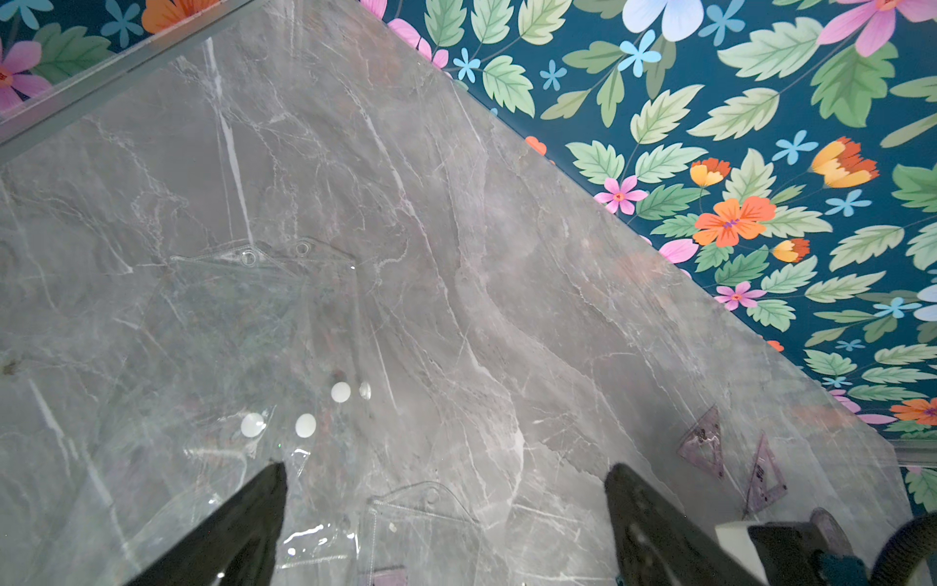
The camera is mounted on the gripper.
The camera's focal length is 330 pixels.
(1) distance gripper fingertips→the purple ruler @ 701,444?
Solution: 40.0 centimetres.
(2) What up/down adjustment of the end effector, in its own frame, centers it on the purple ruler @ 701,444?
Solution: Down: 21.6 centimetres.
